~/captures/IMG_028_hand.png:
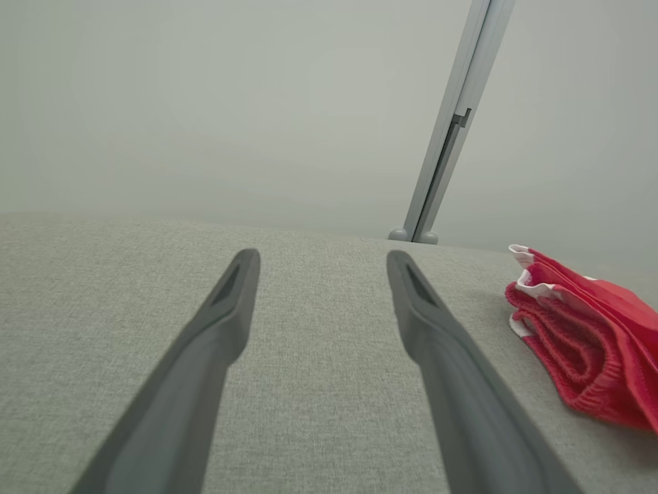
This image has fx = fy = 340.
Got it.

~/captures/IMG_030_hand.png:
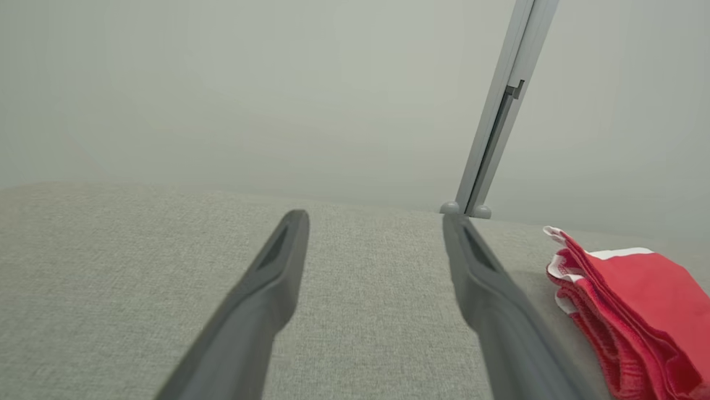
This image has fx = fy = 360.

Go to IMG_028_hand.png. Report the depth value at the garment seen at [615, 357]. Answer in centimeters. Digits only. 21.1
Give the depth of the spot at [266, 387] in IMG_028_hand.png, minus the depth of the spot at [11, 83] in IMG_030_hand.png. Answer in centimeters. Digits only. -45.1
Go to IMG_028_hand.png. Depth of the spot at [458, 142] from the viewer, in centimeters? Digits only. 64.6
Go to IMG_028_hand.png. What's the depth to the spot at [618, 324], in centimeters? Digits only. 22.4
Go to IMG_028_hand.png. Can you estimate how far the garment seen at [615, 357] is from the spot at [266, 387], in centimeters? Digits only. 22.6
